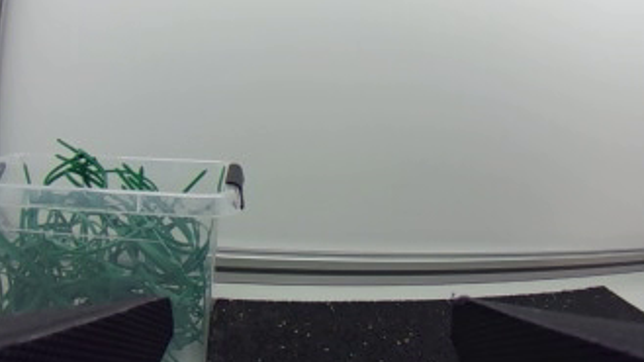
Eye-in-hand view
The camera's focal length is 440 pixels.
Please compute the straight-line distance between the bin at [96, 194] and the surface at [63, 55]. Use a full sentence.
The straight-line distance between the bin at [96, 194] and the surface at [63, 55] is 37.3 cm.

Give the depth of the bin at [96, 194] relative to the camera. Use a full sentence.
As far as I can tell, the bin at [96, 194] is 28.8 cm from the camera.

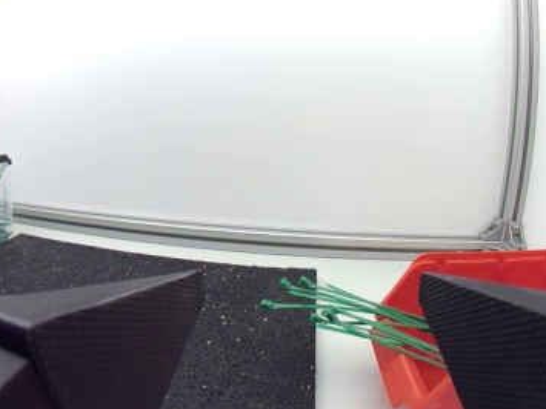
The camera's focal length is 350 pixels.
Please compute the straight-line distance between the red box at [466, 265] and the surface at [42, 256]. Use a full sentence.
The straight-line distance between the red box at [466, 265] and the surface at [42, 256] is 62.5 cm.

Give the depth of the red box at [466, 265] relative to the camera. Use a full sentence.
As far as I can tell, the red box at [466, 265] is 29.6 cm from the camera.

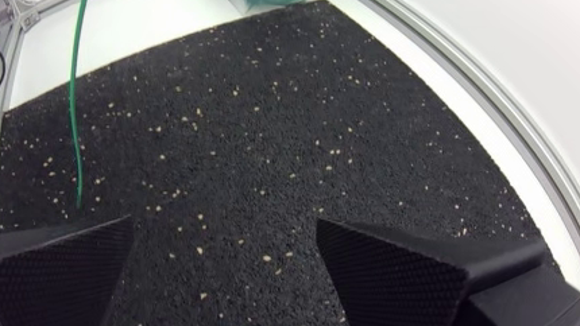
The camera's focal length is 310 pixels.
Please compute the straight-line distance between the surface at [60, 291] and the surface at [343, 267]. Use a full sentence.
The straight-line distance between the surface at [60, 291] and the surface at [343, 267] is 7.9 cm.

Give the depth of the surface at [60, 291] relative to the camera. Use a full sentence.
As far as I can tell, the surface at [60, 291] is 5.3 cm from the camera.

